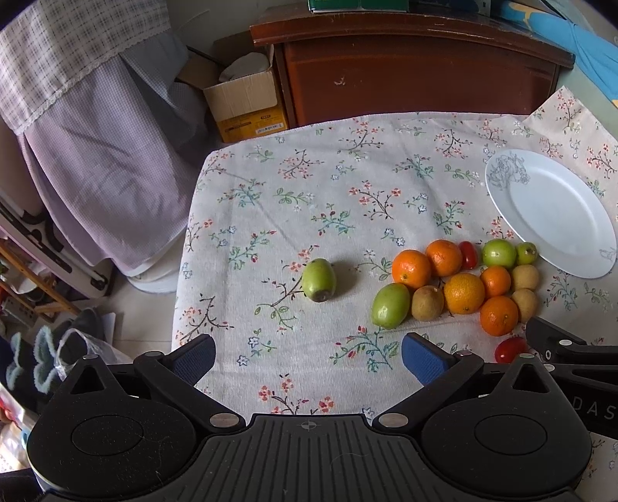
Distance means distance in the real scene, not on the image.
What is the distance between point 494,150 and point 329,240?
0.874 feet

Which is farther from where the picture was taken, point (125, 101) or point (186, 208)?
point (186, 208)

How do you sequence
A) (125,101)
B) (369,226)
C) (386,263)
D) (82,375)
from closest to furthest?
(82,375), (386,263), (369,226), (125,101)

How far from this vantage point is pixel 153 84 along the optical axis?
1.107ft

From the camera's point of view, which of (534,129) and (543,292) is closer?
(543,292)

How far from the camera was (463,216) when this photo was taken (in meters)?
0.26

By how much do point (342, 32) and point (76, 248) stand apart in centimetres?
65.1

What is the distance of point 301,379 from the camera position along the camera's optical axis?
0.662ft

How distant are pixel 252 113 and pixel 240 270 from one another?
0.36 m

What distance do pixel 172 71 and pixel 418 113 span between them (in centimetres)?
41.3

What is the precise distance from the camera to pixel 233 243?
282 millimetres

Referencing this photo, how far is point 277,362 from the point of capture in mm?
211

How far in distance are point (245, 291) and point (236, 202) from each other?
0.12 metres

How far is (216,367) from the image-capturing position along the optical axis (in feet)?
0.69

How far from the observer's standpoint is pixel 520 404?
0.177 feet

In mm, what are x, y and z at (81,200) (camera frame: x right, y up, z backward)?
(-410, 120, -388)

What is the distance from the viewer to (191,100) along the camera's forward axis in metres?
0.41

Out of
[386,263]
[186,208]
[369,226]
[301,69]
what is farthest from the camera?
[186,208]

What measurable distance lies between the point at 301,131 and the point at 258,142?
0.200 feet

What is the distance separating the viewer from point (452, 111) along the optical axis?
13.86 inches

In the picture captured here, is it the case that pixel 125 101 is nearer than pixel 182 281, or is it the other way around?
pixel 182 281

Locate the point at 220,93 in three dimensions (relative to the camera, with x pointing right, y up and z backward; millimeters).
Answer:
(-155, 301, -420)

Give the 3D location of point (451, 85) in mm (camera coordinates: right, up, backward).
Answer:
(202, 258, -315)
